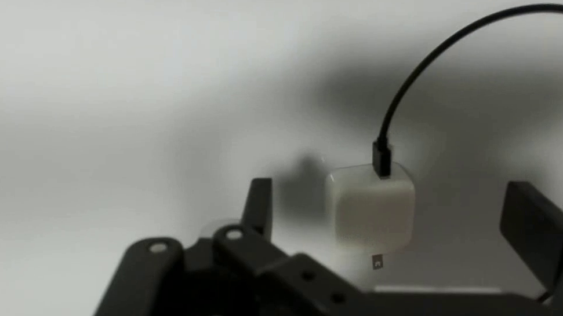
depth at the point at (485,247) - 11 in
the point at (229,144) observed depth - 9 in
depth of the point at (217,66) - 8 in
